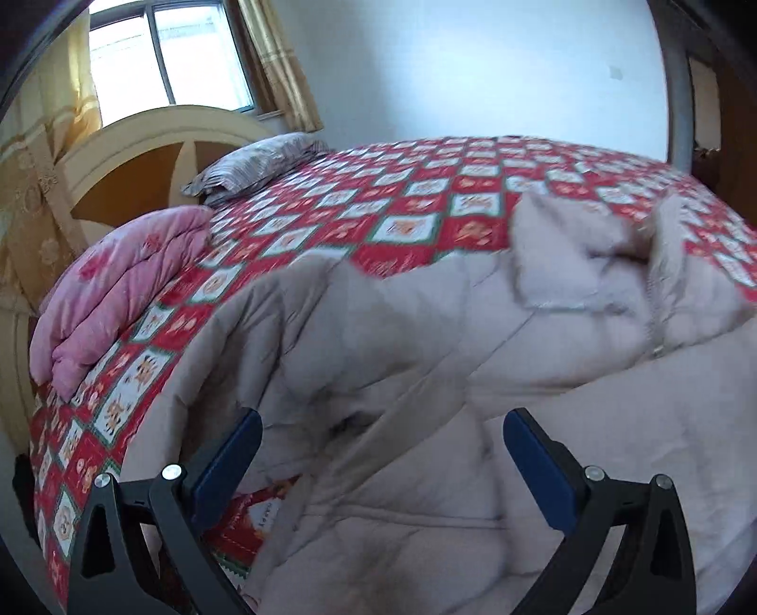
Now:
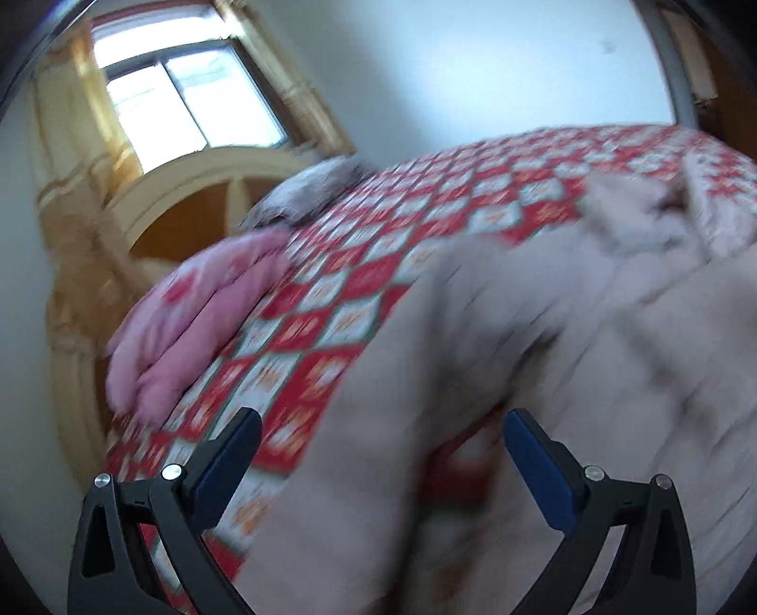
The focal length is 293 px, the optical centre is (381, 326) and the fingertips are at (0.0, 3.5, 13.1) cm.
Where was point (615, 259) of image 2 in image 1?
[525, 313]
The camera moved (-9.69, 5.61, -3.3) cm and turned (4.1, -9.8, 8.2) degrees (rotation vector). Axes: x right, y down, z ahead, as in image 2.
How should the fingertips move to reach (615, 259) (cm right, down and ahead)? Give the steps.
In image 1: (525, 313)
Lens distortion: too large to triangulate
Estimated depth ≈ 21.3 cm
Right of the camera ≈ 22.9 cm
Down from the camera ≈ -6.6 cm
From the fingertips = (right, down, depth) − fingertips = (22.9, -6.6, 21.3) − (0.0, 3.5, 13.1) = (22.9, -10.1, 8.2) cm
Between the fingers? no
